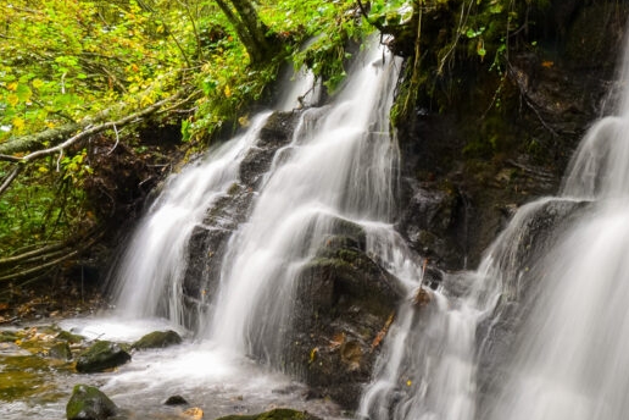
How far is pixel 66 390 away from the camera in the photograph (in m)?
6.37

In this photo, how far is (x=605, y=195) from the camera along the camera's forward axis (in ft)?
16.3

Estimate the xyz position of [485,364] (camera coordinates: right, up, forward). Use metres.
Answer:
(1.50, -1.35, 4.47)

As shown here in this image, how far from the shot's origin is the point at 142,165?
12.1 metres

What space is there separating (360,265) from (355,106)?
369 centimetres

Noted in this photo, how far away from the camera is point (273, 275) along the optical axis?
732cm

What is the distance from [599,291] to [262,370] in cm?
437

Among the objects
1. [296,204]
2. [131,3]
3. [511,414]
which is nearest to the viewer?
[511,414]

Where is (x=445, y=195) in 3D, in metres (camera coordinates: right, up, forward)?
(1.55, 0.15, 6.19)

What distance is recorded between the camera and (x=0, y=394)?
6195 mm

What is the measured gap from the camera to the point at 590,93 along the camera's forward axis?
5542 mm

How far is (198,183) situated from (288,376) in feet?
17.2

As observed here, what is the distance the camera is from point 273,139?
1008 cm

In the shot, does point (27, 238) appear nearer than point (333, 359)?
No

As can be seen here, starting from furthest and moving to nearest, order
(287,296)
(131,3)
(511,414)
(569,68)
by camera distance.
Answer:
(131,3)
(287,296)
(569,68)
(511,414)

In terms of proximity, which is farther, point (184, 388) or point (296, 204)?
point (296, 204)

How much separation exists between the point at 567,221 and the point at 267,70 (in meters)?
7.79

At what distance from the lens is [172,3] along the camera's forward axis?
55.6ft

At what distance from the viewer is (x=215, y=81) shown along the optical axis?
1182 cm

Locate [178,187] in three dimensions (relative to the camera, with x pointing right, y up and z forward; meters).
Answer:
(-2.29, 0.35, 11.45)

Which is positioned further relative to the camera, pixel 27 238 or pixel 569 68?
pixel 27 238

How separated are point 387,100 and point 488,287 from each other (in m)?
3.85

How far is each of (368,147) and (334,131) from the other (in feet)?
4.22
